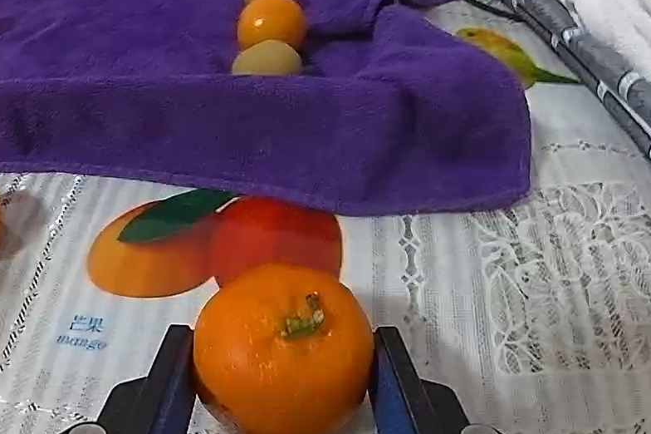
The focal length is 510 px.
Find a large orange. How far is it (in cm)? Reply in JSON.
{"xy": [283, 340], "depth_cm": 9.8}
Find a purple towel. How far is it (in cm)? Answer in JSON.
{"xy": [71, 6], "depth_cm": 29.2}
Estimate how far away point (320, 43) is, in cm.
23.1
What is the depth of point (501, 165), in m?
0.169
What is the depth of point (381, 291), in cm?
14.9
